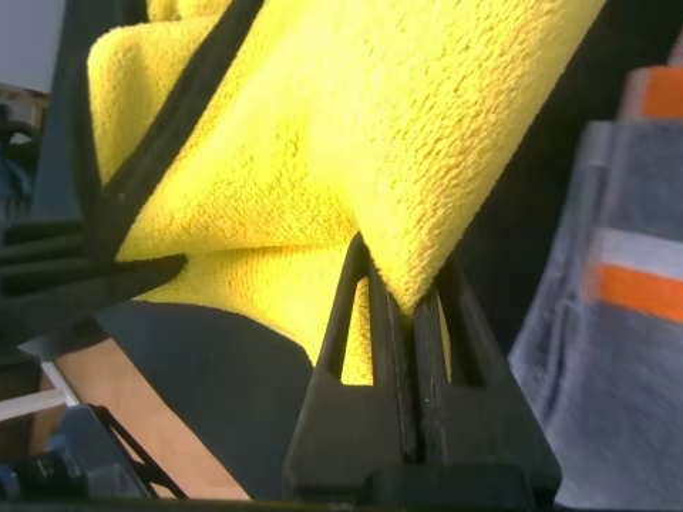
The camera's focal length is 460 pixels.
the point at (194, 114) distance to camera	6 inches.
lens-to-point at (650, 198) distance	8 inches.
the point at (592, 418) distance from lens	9 inches.
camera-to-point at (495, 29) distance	4 inches.
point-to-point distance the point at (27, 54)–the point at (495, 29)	27 inches.
